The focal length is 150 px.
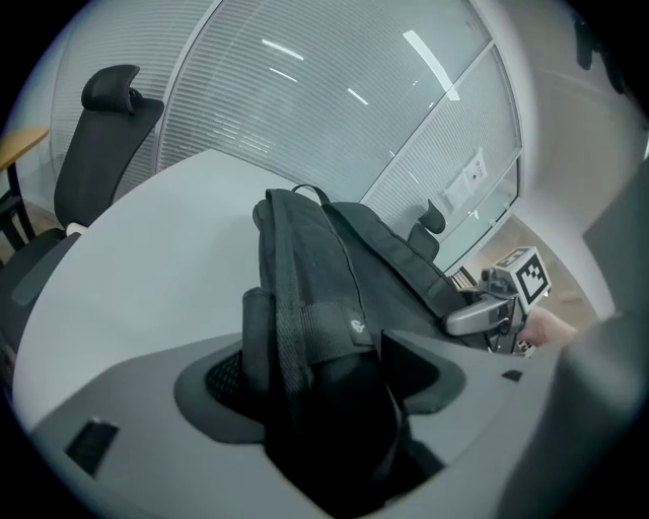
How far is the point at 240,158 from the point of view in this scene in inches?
21.74

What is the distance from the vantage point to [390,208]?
934 mm

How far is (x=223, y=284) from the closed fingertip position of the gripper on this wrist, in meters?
0.19

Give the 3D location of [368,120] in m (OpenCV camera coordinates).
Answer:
(0.196, -0.638, 0.545)

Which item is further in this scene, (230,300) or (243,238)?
(243,238)

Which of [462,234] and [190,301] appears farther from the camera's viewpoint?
[462,234]

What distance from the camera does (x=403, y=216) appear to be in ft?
3.29

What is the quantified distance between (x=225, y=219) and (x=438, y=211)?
122.3 centimetres

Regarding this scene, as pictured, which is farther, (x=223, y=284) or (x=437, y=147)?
(x=437, y=147)

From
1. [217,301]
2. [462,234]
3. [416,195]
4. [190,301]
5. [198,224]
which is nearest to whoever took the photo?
[190,301]

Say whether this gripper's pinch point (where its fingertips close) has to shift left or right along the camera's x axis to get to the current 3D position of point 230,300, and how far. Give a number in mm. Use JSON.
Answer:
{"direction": "left", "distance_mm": 145}

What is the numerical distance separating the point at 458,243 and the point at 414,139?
57.37 inches

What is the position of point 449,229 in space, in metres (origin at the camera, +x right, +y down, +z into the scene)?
(1.184, -0.281, 1.216)

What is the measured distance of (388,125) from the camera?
0.57 meters

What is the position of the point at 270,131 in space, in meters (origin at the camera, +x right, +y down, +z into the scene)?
(-0.232, -0.535, 0.509)

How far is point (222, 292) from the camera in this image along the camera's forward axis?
19.6cm

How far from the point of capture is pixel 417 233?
846 mm

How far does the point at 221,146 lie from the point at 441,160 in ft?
3.96

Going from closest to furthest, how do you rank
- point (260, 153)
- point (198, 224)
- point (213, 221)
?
point (198, 224) < point (213, 221) < point (260, 153)

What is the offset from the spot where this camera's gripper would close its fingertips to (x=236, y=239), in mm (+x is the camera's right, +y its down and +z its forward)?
(-184, -91, 166)

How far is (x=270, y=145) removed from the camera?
55.1 cm

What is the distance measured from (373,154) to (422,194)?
480 millimetres

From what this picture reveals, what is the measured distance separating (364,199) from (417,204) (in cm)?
43.4

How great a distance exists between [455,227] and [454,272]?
3.433 ft

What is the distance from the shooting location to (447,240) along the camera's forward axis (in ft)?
4.41

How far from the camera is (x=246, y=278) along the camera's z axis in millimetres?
236
